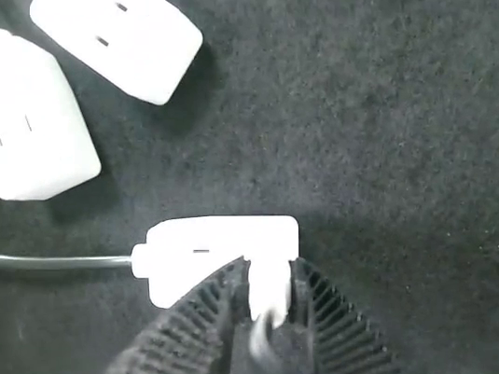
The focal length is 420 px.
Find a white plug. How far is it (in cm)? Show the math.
Pixel: (48, 156)
Edge pixels: (50, 55), (50, 197)
Apparent size = 197 - 55 = 142 px
Real size ≈ 4.9 cm
Depth = focal length × real size / apparent size = 420 × 4.9 / 142 = 14.5 cm
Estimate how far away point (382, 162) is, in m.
0.14
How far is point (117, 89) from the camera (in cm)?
15.1
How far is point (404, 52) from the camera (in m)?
0.14
